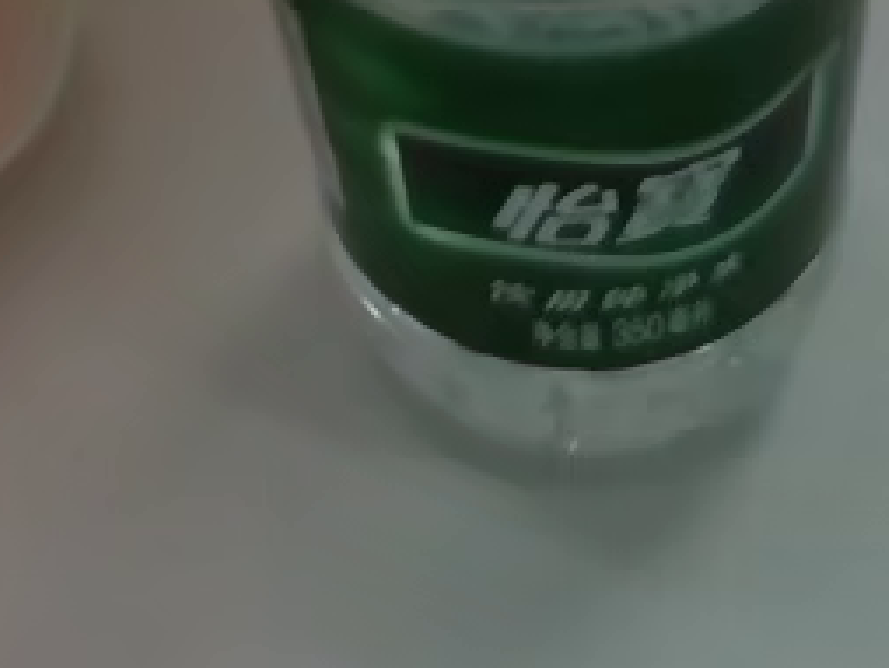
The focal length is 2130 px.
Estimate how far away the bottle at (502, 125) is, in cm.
20.8
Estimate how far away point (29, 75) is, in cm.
24.2
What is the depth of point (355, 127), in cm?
19.8
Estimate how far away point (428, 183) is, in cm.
20.0
